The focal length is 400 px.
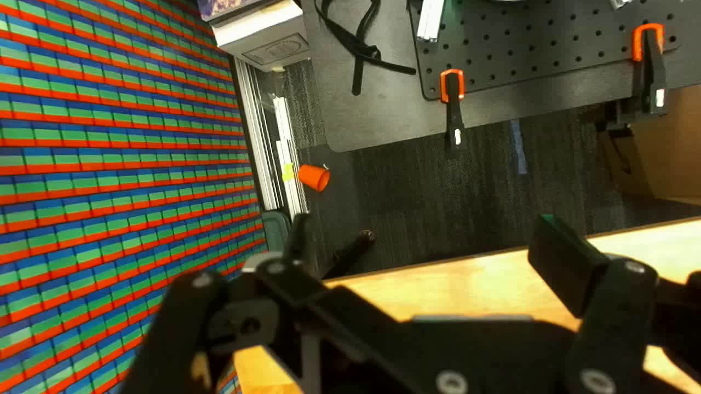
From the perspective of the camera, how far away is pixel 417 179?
136.8 centimetres

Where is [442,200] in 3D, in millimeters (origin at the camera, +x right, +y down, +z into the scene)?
(303, 7, 1357)

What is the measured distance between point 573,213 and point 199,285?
1391 mm

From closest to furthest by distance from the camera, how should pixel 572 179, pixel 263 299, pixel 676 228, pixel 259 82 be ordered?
pixel 263 299, pixel 676 228, pixel 572 179, pixel 259 82

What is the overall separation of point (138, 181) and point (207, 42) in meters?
0.560

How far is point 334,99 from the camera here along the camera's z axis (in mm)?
580

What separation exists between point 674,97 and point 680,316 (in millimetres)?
965

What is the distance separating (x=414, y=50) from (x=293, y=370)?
1.688 feet

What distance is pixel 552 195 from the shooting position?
1.286 meters

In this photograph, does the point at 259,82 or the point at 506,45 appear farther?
the point at 259,82

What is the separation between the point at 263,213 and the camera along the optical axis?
1.369 meters

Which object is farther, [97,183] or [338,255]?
[338,255]

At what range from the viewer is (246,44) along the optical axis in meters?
1.105

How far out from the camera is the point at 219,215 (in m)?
1.119

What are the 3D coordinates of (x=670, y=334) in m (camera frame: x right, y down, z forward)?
(0.090, 0.039, 0.114)

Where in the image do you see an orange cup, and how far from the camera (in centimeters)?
[314,178], 139.2 centimeters

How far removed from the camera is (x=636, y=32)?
1.575 feet

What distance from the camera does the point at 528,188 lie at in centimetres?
129.8
